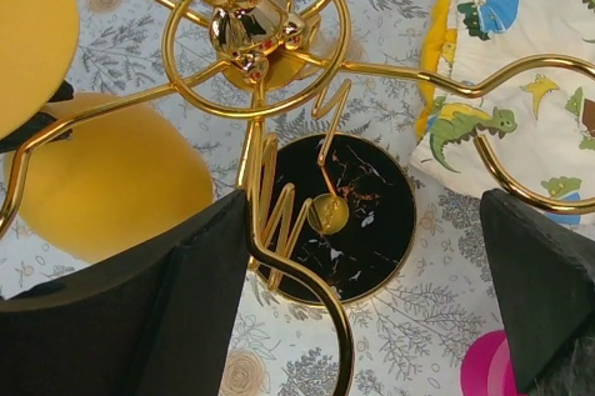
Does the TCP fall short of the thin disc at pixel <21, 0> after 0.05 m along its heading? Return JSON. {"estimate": false}
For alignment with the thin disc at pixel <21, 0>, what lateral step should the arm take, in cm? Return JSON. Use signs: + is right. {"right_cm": -10.1}
